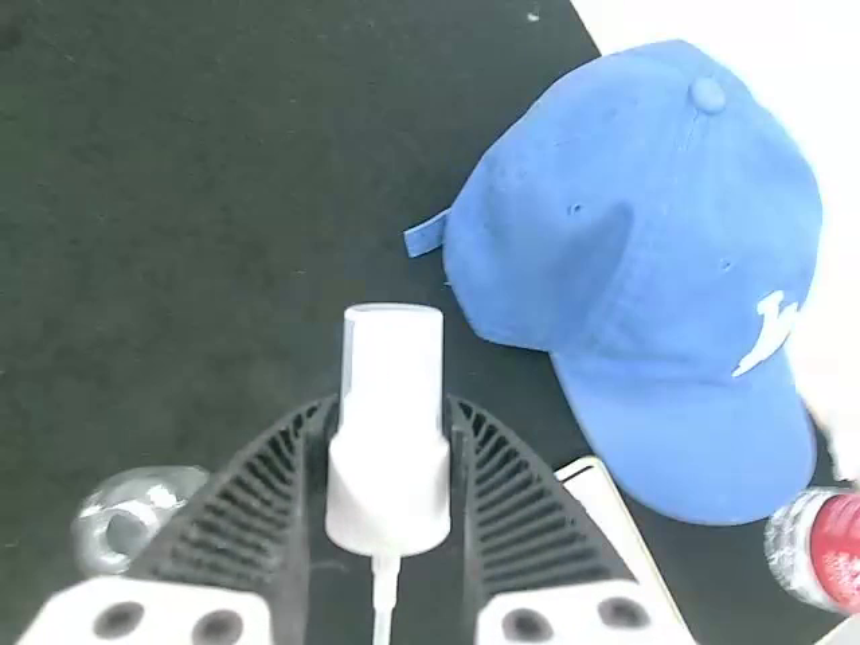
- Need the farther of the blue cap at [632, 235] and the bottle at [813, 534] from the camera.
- The bottle
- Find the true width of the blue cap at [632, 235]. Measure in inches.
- Approx. 6.0 in
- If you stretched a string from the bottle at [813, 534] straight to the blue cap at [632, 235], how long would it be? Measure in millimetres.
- Approx. 195 mm
